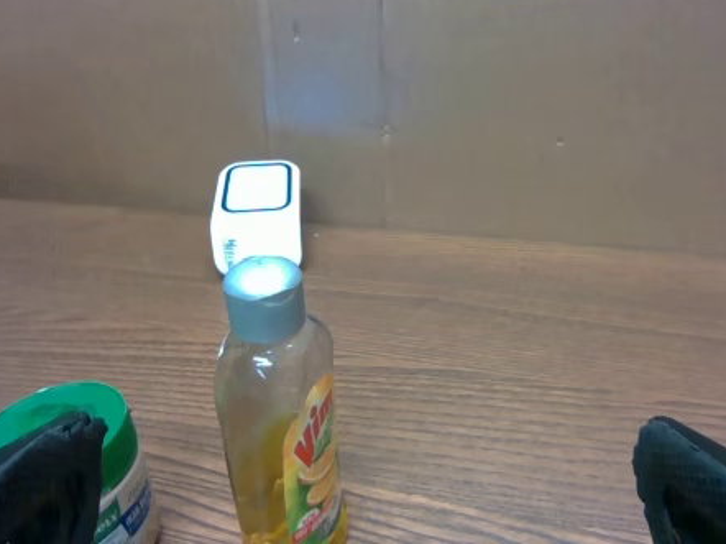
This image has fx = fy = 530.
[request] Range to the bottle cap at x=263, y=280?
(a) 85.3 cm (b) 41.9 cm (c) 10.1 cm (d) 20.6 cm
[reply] d
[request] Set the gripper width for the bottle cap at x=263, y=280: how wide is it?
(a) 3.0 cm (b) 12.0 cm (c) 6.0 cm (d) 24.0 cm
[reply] a
